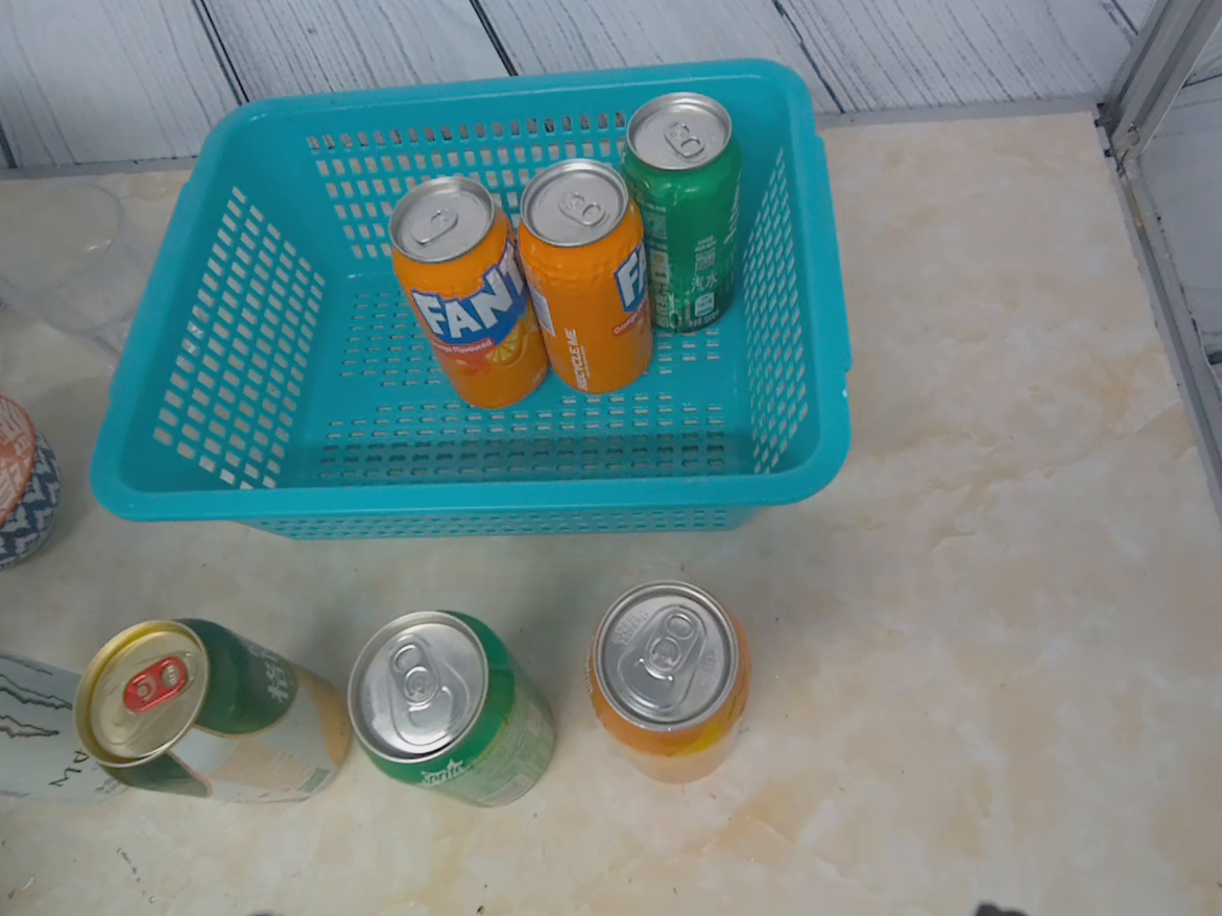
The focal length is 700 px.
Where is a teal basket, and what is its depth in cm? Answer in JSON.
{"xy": [290, 418], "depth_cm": 43.4}
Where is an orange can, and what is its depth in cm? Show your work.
Location: (582, 222)
Edges: (530, 283), (646, 269)
Apparent size = sqrt((646 - 530)**2 + (283 - 269)**2) = 117 px
Real size ~ 6.0 cm
Depth = focal length * real size / apparent size = 700 * 6.0 / 117 = 35.9 cm
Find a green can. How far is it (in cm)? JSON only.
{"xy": [680, 166], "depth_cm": 34.9}
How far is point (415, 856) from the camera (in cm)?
34.5
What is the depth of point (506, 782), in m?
0.309
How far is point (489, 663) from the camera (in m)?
0.265
